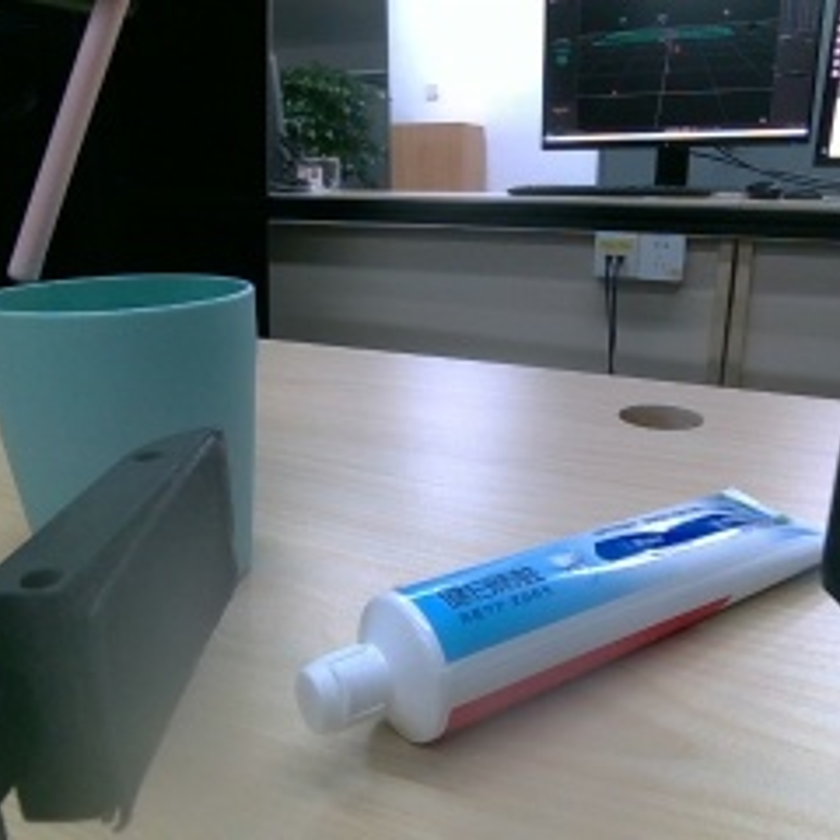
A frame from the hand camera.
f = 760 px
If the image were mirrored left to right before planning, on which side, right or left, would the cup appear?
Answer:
right
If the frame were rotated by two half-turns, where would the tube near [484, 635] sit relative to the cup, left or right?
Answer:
right
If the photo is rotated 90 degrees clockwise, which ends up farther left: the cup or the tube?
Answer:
the tube
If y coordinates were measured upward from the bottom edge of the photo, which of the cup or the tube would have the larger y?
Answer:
the cup
